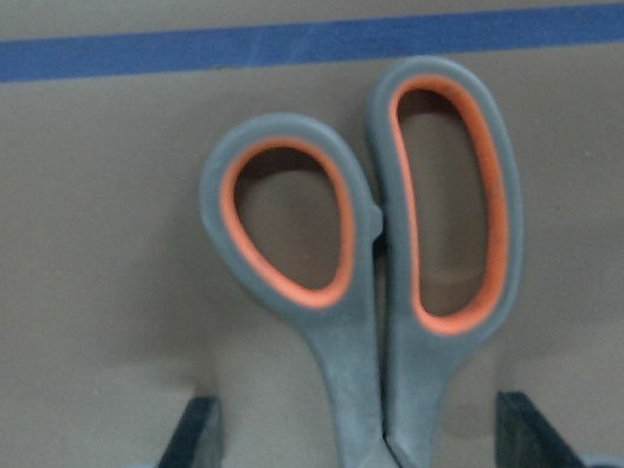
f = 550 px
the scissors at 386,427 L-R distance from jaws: Right: 0.8 centimeters.
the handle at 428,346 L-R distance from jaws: Right: 1.8 centimeters.
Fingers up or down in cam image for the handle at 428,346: Up.
